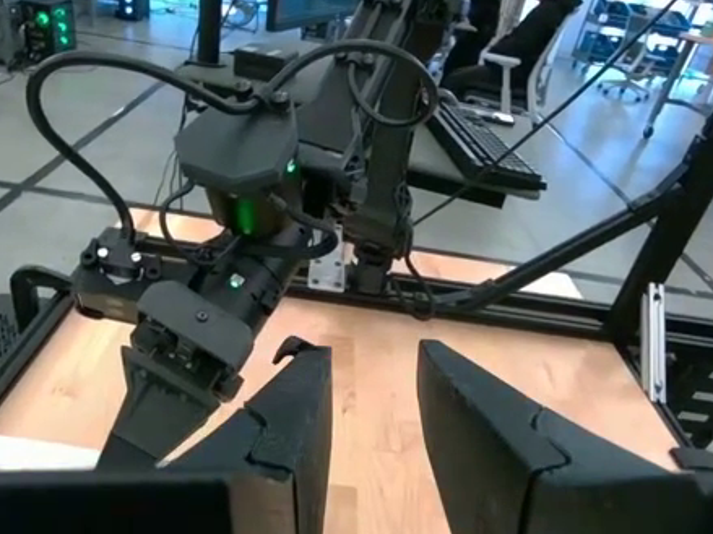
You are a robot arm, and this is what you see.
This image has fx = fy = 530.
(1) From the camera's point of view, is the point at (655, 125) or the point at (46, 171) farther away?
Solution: The point at (655, 125).
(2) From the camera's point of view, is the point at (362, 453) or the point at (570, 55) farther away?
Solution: The point at (570, 55).
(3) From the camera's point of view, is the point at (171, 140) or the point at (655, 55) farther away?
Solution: The point at (655, 55).
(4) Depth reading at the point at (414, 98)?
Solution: 0.56 meters.
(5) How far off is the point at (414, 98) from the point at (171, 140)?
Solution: 3.19 meters.
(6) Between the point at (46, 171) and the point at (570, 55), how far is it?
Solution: 4.56 meters.
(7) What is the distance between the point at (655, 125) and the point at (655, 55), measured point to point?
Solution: 0.66 meters.
